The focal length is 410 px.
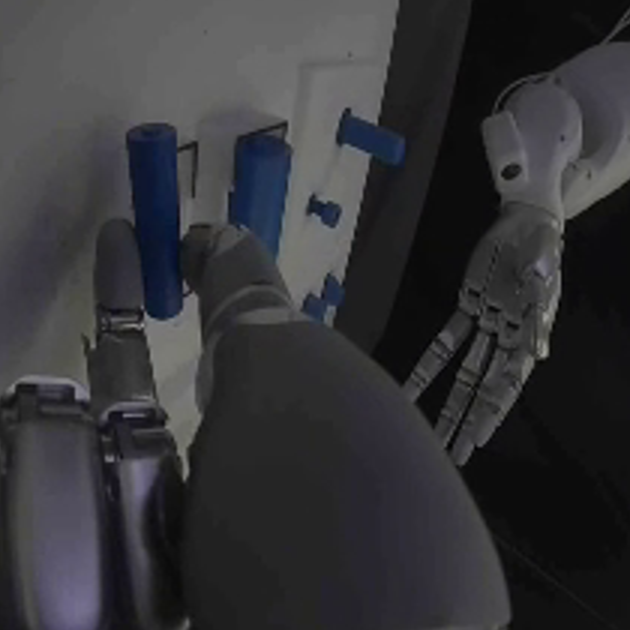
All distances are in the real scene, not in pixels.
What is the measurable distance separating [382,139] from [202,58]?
0.144 meters

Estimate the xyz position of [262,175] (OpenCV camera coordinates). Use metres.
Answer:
(-0.020, -0.046, 0.165)

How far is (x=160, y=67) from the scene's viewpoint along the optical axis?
0.426 ft

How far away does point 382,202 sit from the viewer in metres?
0.474

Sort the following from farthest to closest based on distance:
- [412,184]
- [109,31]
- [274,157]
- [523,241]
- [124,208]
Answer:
[412,184] > [523,241] > [274,157] > [124,208] > [109,31]

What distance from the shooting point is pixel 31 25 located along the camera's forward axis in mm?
82

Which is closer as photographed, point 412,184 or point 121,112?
point 121,112

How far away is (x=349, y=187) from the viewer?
1.098 feet

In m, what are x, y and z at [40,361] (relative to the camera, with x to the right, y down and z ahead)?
(-0.097, 0.012, 0.121)

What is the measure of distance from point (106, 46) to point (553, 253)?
36.0 centimetres

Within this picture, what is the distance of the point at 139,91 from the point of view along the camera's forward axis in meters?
0.125

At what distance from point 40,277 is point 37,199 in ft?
0.072

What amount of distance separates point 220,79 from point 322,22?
94 mm

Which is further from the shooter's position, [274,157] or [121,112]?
[274,157]

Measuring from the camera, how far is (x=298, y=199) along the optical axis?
25.3 cm

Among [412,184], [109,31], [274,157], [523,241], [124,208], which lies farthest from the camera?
[412,184]

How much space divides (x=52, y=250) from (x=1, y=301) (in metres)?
0.022

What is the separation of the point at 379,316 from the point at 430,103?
30.8cm

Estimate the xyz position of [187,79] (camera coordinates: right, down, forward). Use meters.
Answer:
(-0.046, -0.075, 0.144)

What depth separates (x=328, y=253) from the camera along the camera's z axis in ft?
1.131

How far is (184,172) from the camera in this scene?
0.144 metres

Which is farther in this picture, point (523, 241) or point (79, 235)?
point (523, 241)

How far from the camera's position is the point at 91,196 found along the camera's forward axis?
12.1 cm
